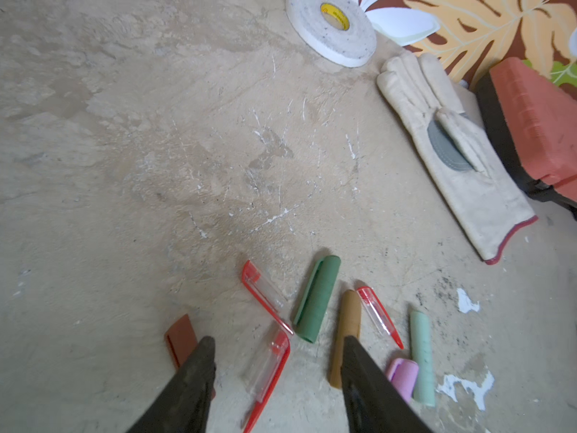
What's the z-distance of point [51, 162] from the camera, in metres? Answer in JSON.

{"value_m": 0.133}

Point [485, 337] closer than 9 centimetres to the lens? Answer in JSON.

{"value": false}

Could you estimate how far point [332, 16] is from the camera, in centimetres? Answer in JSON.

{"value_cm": 30.1}

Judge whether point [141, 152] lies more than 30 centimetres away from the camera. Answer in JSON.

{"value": false}

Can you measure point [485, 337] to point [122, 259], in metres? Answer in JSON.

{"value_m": 0.300}

